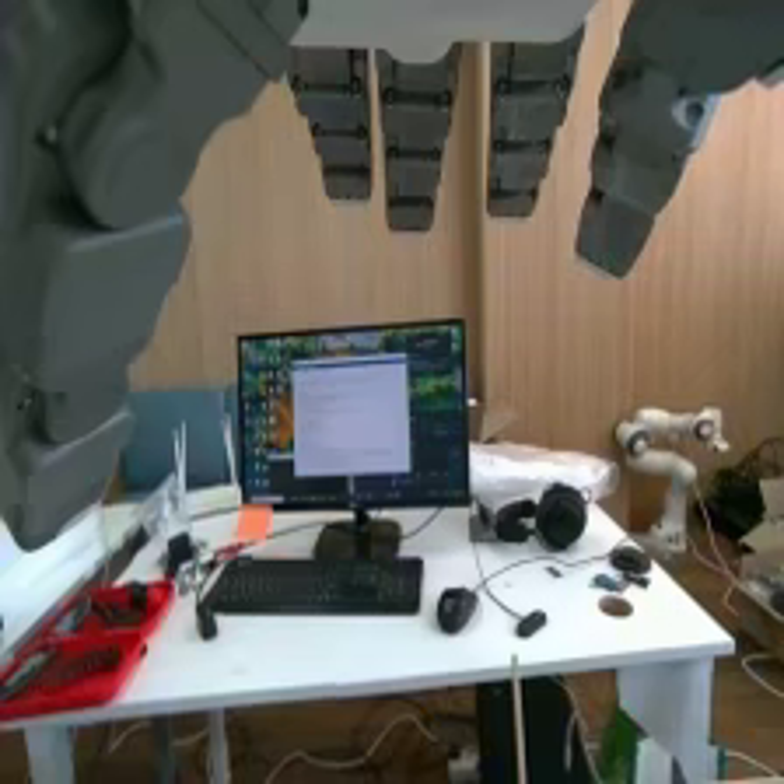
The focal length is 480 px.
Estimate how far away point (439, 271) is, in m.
2.823
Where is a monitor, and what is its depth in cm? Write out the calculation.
Location: (362, 421)
Edge pixels: (243, 430), (467, 418)
Span in the image = √((467 − 243)² + (430 − 418)²) = 224 px
Actual span ≈ 53.6 cm
Depth = focal length × actual span ÷ span in the image = 480 × 53.6 ÷ 224 = 114.9 cm
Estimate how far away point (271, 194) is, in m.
2.731
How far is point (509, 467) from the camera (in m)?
1.182
